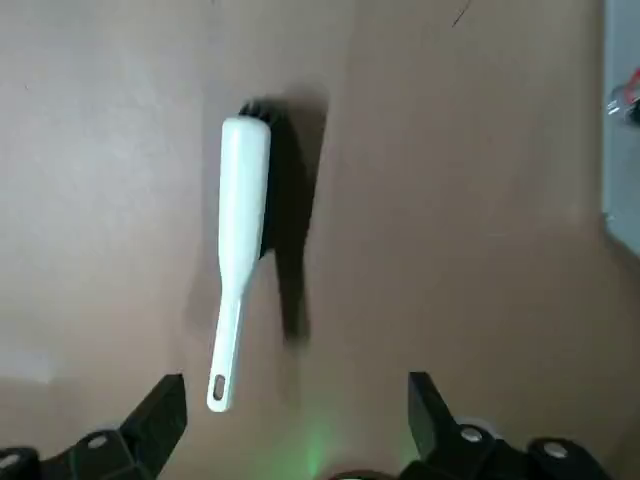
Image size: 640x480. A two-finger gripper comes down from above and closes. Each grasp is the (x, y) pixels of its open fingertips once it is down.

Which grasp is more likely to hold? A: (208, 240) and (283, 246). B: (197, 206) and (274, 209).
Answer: A

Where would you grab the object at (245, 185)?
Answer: [[215, 251], [273, 262]]

